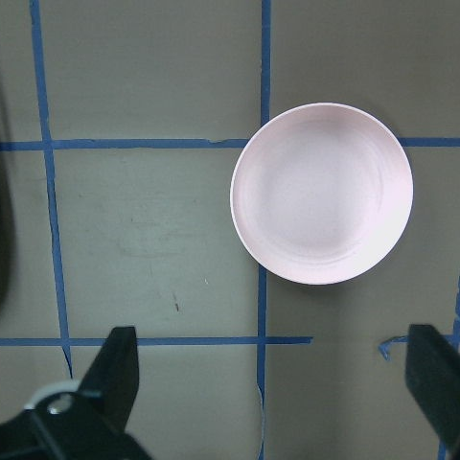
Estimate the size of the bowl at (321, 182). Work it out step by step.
Real size ≈ 19.5 cm
Edge pixels: (255, 259), (386, 128)
Apparent size = sqrt((386 - 255)^2 + (259 - 128)^2) = 185 px
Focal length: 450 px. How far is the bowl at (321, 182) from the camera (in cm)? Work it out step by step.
Depth = focal length * real size / apparent size = 450 * 19.5 / 185 = 47.4 cm
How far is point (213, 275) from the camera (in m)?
0.530
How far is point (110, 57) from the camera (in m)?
0.474
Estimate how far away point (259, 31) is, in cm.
47.0
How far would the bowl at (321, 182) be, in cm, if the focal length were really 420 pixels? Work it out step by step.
Depth = focal length * real size / apparent size = 420 * 19.5 / 185 = 44.3 cm
